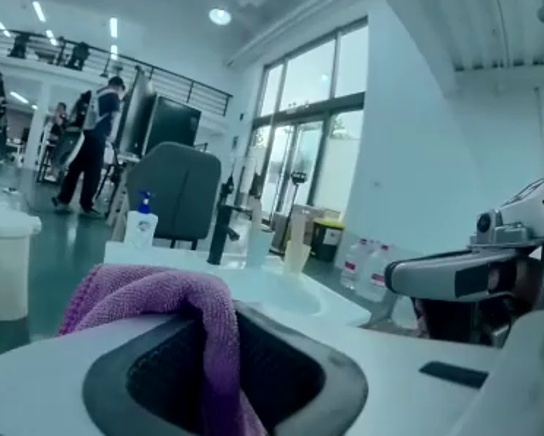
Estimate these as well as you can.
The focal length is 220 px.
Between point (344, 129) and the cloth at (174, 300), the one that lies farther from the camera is point (344, 129).
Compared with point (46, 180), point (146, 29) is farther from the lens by 1.30 m.
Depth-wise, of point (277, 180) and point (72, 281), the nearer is point (72, 281).
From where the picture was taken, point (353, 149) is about 3.69 m away.
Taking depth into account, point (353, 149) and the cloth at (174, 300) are 4.05 m apart.
